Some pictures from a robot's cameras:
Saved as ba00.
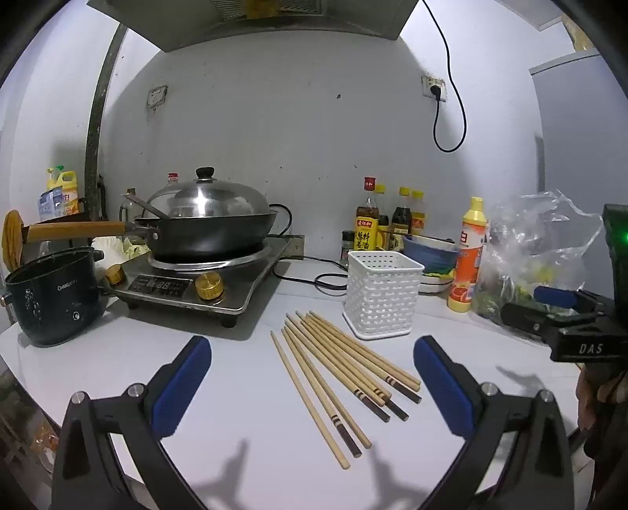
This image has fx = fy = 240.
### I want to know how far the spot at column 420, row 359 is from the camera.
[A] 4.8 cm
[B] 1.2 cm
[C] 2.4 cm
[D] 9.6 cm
[D] 9.6 cm

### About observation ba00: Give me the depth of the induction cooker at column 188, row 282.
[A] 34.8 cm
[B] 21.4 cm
[A] 34.8 cm

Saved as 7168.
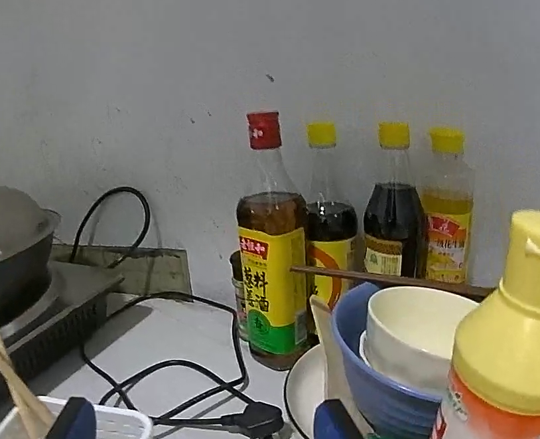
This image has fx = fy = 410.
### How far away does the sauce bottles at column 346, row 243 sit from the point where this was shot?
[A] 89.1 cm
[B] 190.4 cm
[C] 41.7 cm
[C] 41.7 cm

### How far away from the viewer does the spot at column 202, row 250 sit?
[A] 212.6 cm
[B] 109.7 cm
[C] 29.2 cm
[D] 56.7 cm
[D] 56.7 cm

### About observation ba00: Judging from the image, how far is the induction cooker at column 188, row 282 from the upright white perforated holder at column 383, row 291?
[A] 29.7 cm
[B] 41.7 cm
[A] 29.7 cm

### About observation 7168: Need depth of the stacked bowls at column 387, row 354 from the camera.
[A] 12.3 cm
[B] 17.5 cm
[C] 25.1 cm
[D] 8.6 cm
[C] 25.1 cm

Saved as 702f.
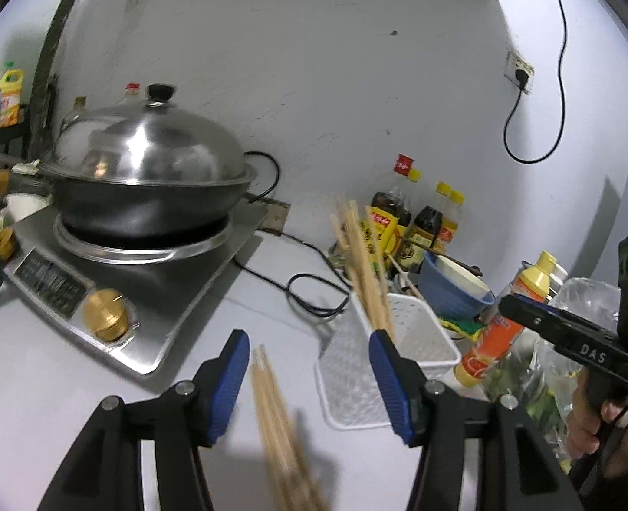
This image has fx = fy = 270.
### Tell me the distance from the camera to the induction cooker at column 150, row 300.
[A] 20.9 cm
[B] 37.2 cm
[A] 20.9 cm

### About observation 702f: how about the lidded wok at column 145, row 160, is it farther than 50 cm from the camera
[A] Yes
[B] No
[B] No

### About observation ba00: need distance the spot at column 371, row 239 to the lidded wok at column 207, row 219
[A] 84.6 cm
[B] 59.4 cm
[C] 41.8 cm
[C] 41.8 cm

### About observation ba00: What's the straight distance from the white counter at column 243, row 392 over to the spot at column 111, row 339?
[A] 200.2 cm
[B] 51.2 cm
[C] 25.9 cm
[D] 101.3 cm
[C] 25.9 cm

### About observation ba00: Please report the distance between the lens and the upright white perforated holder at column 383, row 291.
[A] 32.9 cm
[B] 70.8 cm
[A] 32.9 cm

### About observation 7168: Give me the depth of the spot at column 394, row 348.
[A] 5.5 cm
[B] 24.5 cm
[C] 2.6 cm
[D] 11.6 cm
[B] 24.5 cm

